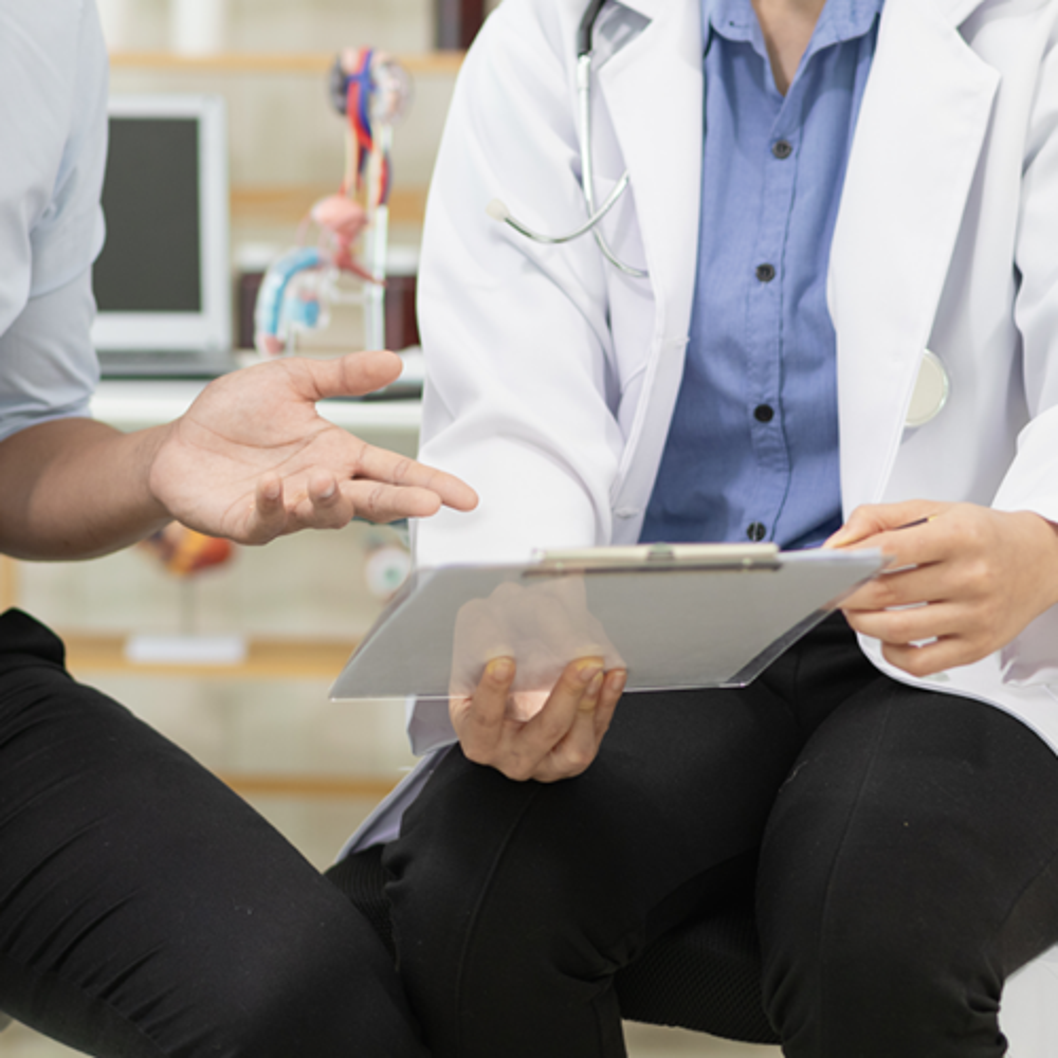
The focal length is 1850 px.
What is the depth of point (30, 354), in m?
1.259
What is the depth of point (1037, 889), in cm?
105.3
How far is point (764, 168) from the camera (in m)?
1.238
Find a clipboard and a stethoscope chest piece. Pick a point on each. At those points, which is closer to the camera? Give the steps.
Clipboard: at (602, 616), depth ≈ 99.0 cm
Stethoscope chest piece: at (929, 392), depth ≈ 116.5 cm
Comparison: 99.0 < 116.5
Answer: clipboard
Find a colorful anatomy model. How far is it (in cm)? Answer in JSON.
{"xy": [341, 210], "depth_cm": 183.1}
